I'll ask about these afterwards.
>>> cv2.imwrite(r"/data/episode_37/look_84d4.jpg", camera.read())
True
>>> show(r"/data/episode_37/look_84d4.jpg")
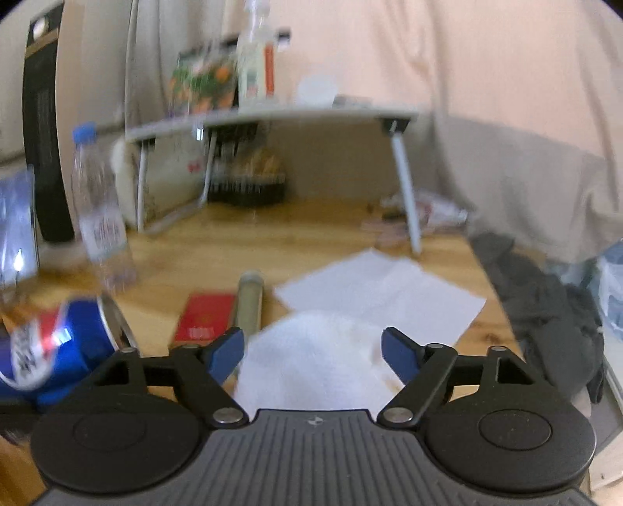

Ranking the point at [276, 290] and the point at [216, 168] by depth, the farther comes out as the point at [216, 168].
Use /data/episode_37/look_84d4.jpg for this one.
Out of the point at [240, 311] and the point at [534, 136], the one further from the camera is the point at [534, 136].
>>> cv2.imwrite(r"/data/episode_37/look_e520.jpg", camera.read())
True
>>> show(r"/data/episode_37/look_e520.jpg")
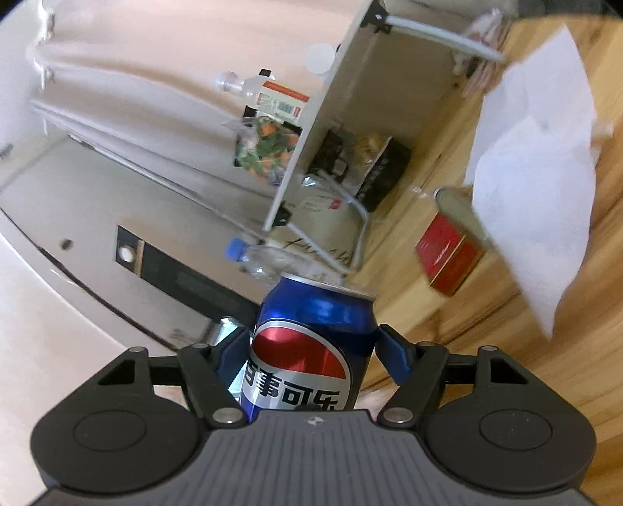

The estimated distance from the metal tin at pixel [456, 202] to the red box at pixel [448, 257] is 6.4 cm.
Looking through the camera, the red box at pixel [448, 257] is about 21.9 cm away.
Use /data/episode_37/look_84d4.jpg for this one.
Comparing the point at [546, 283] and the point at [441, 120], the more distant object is the point at [441, 120].
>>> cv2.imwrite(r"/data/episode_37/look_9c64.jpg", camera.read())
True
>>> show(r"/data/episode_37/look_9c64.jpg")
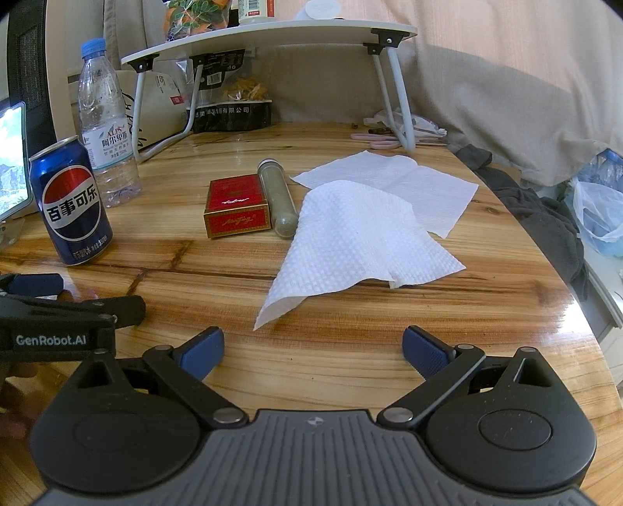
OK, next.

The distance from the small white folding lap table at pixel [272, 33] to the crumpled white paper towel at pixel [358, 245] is 37.0 cm.
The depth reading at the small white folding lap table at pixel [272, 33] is 31.7 cm.
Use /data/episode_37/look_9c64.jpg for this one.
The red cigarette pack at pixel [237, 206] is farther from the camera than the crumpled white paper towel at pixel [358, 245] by 5.9 cm.
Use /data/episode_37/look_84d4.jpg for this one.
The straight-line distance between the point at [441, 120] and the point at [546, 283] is 37.0 cm.
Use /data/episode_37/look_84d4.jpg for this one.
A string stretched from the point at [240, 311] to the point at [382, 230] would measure 30.7 cm.
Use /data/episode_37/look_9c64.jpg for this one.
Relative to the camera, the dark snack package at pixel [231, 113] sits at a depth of 55.2 cm.
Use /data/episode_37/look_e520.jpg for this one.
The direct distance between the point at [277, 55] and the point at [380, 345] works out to 69.4 cm.
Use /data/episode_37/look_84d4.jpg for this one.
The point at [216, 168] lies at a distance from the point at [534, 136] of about 72.0 cm.
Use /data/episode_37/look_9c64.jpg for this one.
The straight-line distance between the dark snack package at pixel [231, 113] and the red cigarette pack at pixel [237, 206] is 44.7 cm.
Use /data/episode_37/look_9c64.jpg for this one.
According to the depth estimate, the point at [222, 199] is 24.2 cm from the camera.
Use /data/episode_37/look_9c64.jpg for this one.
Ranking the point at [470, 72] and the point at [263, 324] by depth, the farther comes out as the point at [470, 72].
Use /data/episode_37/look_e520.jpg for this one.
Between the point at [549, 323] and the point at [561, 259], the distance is 3.1 cm.
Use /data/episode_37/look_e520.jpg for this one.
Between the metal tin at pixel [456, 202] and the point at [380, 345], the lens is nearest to the point at [380, 345].
